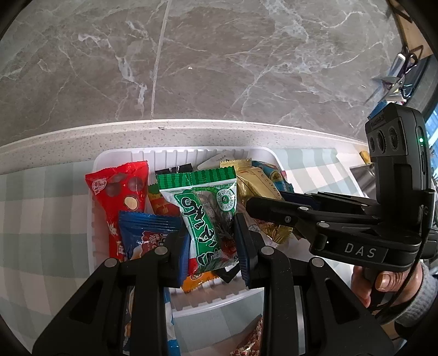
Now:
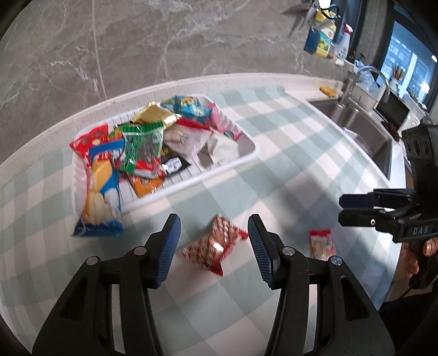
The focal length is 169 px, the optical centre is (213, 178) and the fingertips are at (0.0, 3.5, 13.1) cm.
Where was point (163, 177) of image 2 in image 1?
[216, 272]
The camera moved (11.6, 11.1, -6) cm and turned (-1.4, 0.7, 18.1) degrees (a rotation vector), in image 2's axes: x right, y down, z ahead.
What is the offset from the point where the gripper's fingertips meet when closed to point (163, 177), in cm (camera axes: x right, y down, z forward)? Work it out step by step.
In image 1: (216, 272)
Lens distortion: too large to triangulate
Depth by eye: about 25.3 cm
Right of the camera: about -7.7 cm
Down from the camera: about -0.1 cm
From the fingertips = (right, down, depth) - fingertips = (-7.7, -0.1, 25.3) - (0.0, 3.5, 13.1) = (-7.7, -3.6, 12.2) cm
Between the fingers? no
